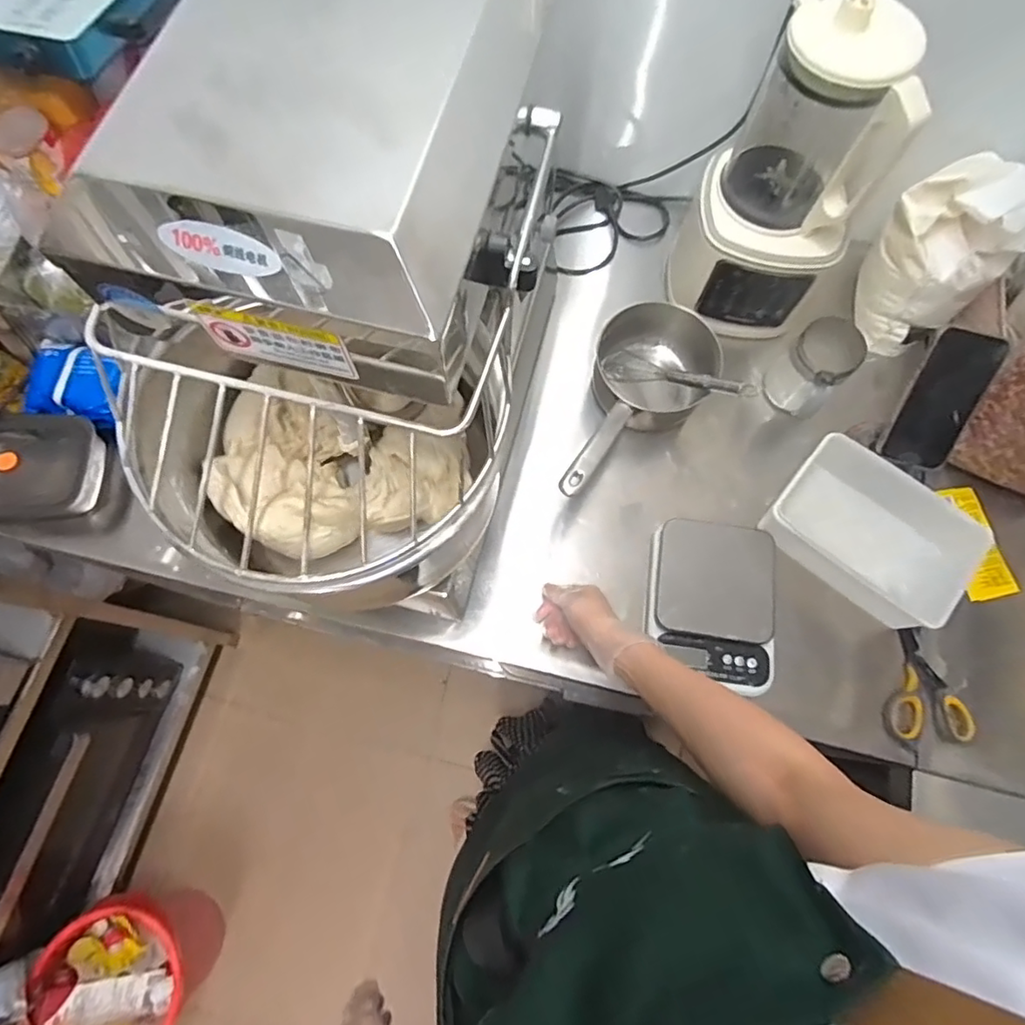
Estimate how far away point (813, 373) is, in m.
0.715
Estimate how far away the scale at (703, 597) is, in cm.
68.7
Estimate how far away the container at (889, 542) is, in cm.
69.3
